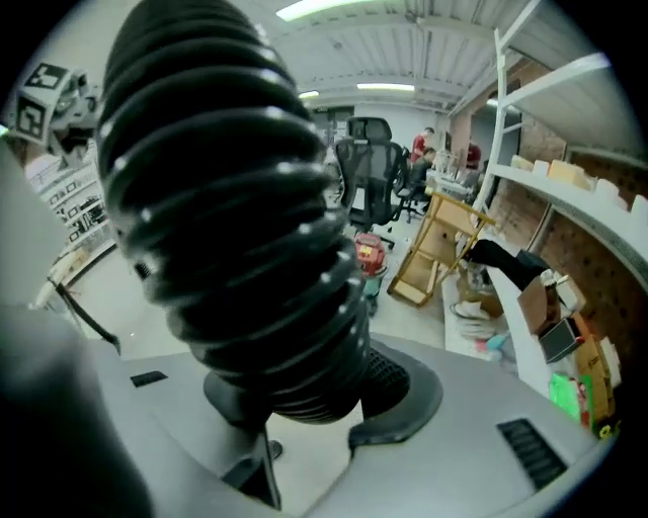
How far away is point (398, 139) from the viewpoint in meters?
3.69

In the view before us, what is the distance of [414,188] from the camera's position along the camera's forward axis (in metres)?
1.95

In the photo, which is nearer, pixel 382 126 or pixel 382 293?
pixel 382 126

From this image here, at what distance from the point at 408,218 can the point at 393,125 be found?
11.934ft

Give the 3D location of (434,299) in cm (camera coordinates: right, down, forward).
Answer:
(92.6, 35.5, 106.4)

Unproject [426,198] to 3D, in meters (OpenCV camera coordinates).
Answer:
(1.584, -0.875, 1.967)

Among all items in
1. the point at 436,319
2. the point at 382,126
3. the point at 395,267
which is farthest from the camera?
the point at 395,267

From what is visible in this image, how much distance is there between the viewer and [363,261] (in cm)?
81.4

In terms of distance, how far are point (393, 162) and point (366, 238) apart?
0.56 metres

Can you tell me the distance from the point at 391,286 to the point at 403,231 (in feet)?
3.99

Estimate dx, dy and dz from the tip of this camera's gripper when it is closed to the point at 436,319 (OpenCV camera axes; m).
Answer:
(0.858, 0.410, 0.824)

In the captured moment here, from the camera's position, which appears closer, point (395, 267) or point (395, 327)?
point (395, 327)

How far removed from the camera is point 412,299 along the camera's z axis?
1.03 meters

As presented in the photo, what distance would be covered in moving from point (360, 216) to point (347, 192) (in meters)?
0.25

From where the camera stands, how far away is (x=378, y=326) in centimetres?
93.9

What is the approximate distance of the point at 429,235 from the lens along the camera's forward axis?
39.47 inches

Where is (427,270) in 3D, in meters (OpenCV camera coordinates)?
(1.007, 0.133, 1.283)

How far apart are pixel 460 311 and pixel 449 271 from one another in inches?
10.66

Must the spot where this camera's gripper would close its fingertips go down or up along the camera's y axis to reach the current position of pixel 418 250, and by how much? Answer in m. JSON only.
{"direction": "up", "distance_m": 0.090}

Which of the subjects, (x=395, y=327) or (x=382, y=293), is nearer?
(x=395, y=327)

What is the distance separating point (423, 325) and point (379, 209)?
36.87 inches

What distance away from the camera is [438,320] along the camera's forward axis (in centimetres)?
92.1

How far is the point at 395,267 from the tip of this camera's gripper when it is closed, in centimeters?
146.4

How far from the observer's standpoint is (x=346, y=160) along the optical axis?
1081mm

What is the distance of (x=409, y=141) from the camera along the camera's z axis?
3.57 metres

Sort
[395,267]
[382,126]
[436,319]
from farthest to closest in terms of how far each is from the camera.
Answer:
[395,267] > [436,319] > [382,126]
